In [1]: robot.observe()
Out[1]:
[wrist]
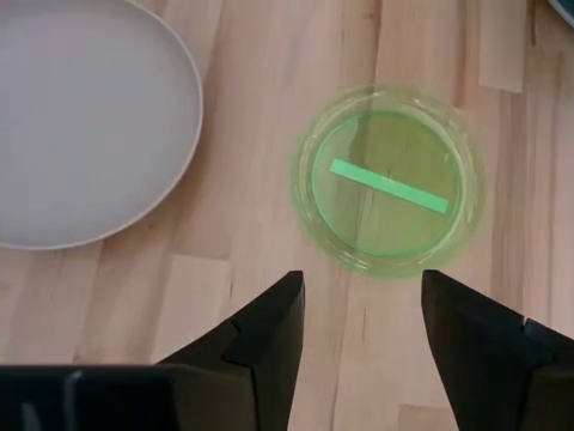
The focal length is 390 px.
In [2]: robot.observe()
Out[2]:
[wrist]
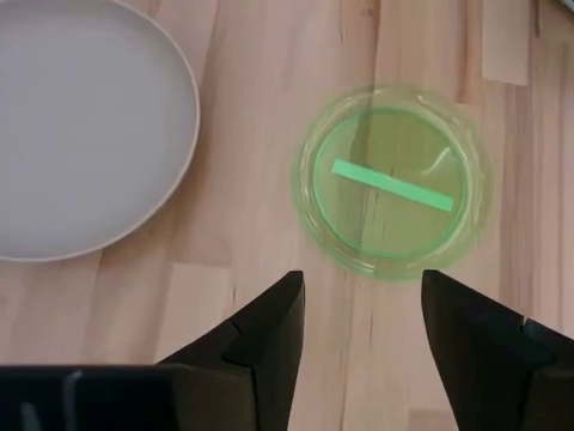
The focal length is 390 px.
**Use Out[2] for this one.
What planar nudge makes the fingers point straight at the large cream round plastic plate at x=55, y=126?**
Left 8.4 in and up 0.8 in

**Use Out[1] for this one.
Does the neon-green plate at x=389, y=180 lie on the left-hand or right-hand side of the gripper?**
Right

